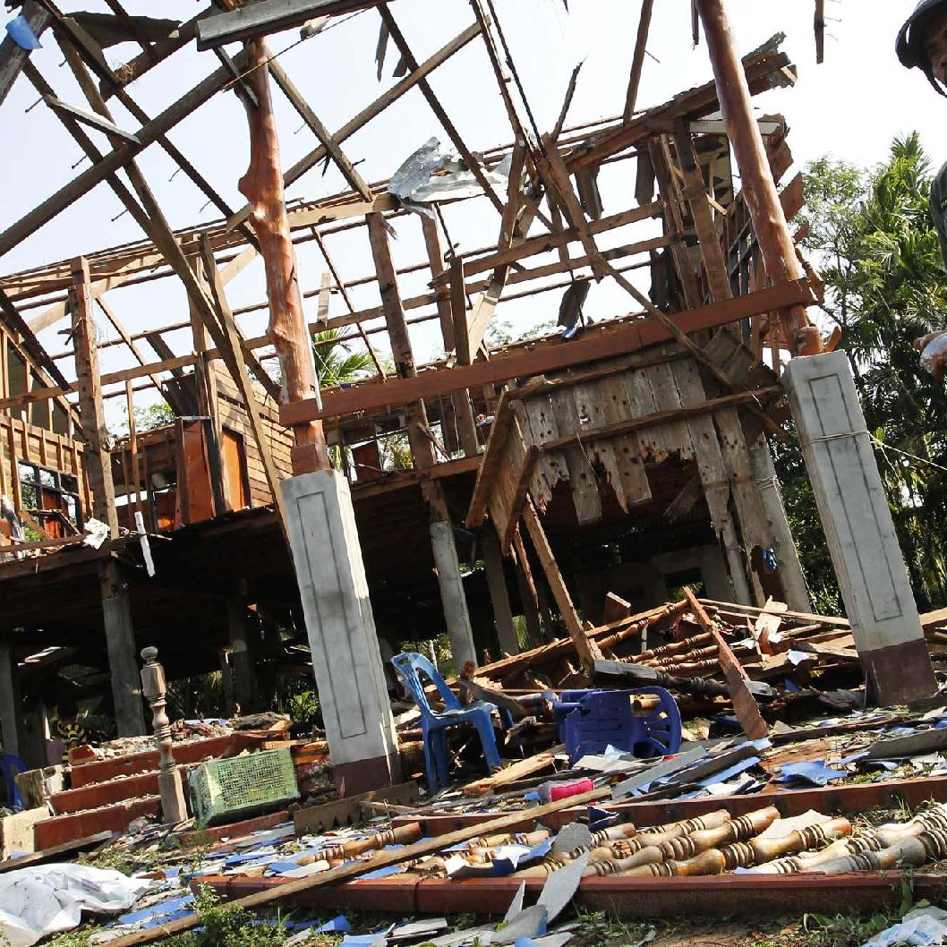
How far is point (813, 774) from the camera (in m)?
5.234
